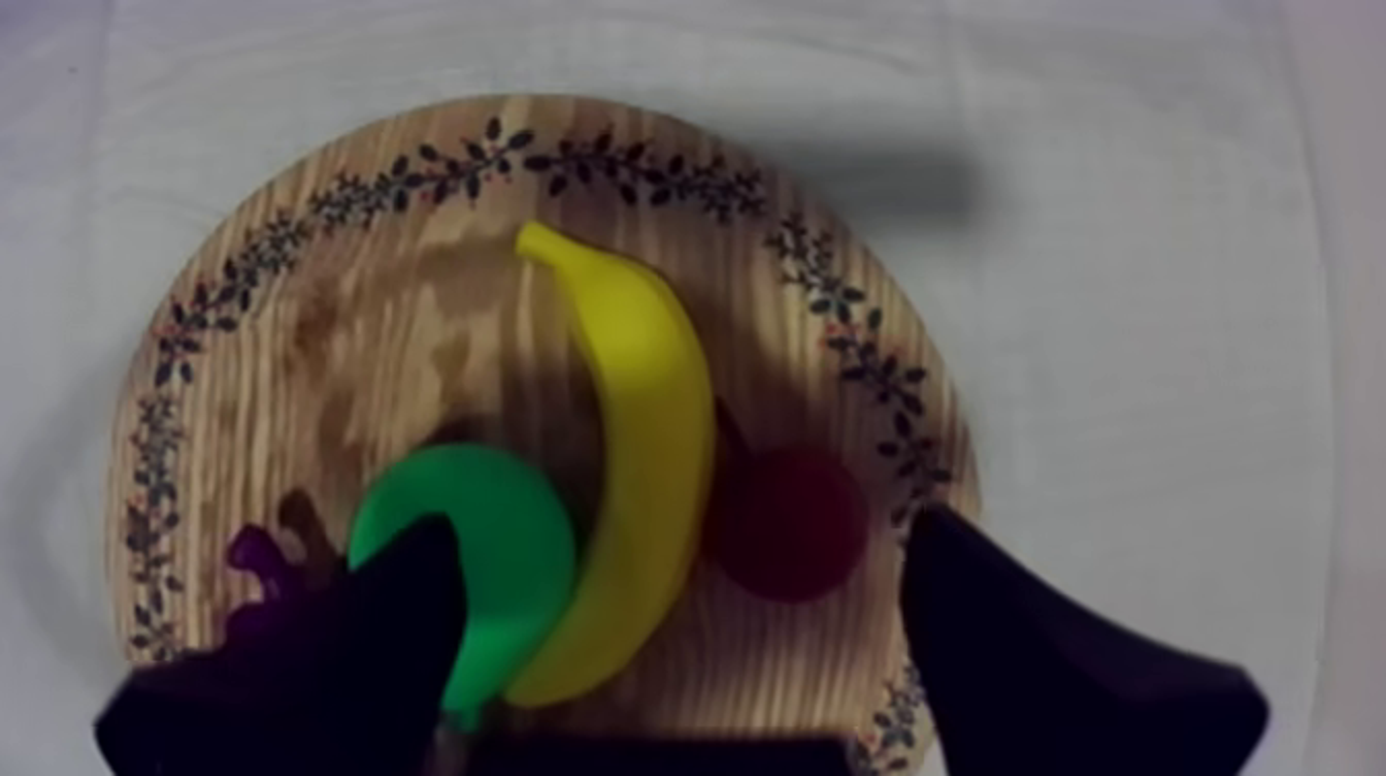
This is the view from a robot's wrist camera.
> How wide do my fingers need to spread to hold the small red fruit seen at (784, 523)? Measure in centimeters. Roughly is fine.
4 centimeters
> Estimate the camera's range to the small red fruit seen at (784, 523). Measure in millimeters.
227 millimeters
